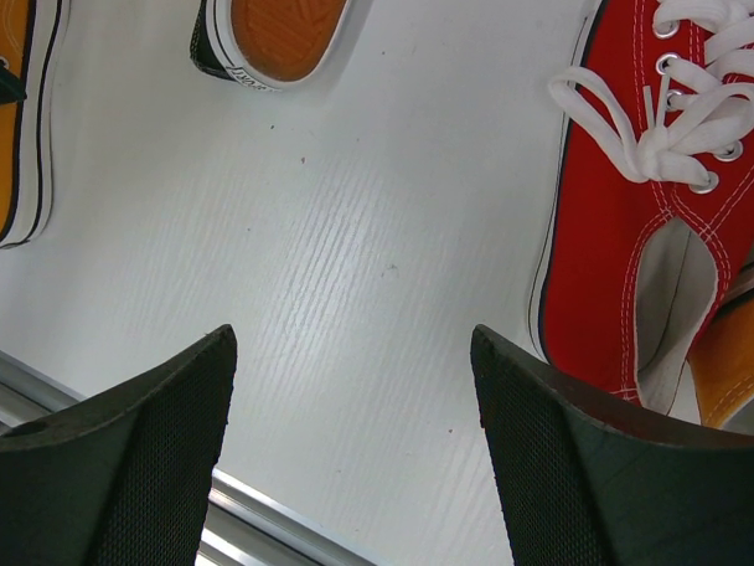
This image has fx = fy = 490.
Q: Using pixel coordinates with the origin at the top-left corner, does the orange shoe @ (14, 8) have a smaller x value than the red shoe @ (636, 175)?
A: yes
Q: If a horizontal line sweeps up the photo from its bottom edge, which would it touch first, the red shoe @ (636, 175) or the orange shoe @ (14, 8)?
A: the red shoe
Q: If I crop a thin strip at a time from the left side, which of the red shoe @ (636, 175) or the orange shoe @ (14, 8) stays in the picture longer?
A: the red shoe
